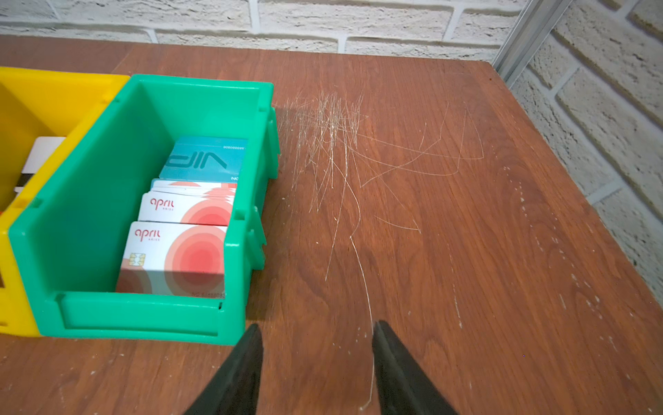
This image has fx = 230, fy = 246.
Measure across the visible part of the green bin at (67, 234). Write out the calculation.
Physical size ≈ 18.8 cm
Edges: (134, 338), (152, 75)
Apparent size = √((152 − 134)² + (338 − 75)²) = 264 px
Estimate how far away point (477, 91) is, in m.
0.347
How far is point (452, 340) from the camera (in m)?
0.172
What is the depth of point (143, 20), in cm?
36.3
